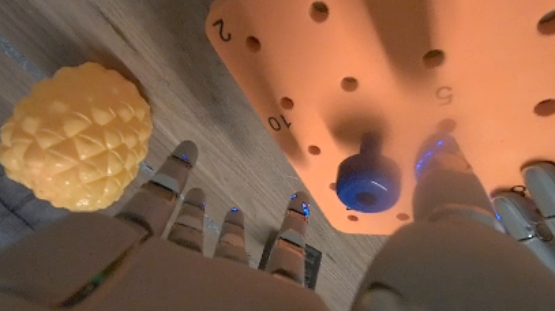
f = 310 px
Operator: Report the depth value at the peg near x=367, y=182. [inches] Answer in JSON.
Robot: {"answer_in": 5.9}
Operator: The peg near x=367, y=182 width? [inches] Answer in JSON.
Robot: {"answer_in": 1.2}
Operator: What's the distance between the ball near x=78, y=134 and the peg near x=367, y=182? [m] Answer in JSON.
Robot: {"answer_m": 0.165}
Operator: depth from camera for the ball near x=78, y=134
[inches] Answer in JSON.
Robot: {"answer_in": 7.1}
